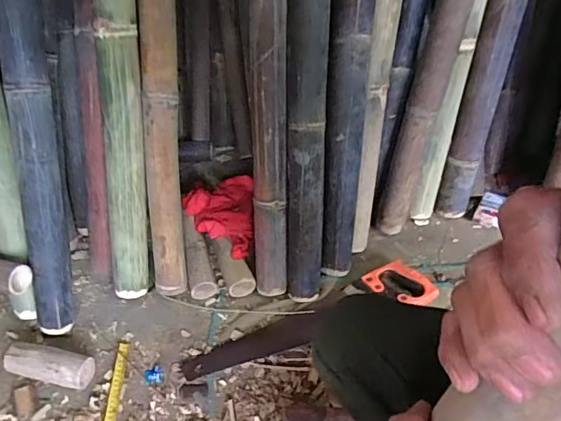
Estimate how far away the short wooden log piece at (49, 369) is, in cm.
86.0
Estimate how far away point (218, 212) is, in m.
1.006
